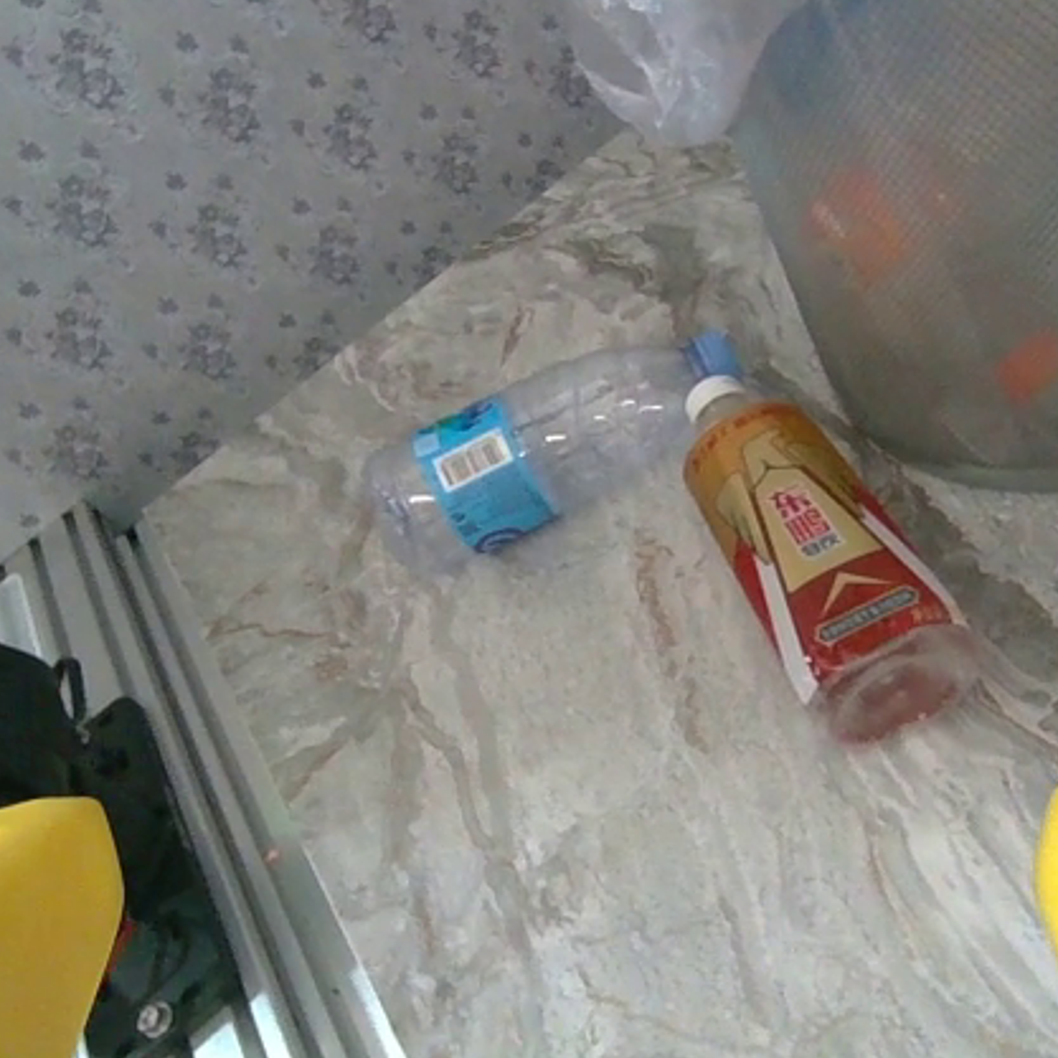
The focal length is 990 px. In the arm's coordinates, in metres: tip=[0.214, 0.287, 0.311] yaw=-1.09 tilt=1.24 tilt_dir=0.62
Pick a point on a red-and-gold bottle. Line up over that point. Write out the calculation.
Red-and-gold bottle: at (818, 567)
Going straight down, the gripper lands: below the picture
Error right in the picture ~ 0.011 m
Error up in the picture ~ 0.190 m
Picture right, in the arm's axes = (cos(yaw), sin(yaw)) = (cos(-1.09), sin(-1.09)) = (0.462, -0.887)
Picture up, in the arm's axes = (-sin(yaw), cos(yaw)) = (0.887, 0.462)
Move = error right * picture right + error up * picture up = 0.011 * (0.462, -0.887) + 0.190 * (0.887, 0.462) = (0.174, 0.078) m
Target = tip + move = (0.214, 0.287) + (0.174, 0.078) = (0.388, 0.365) m
Distance to move = sqrt(0.174**2 + 0.078**2) = 0.191 m
Lined up before the move (within 0.02 m)? 0.191 >= 0.02, so no
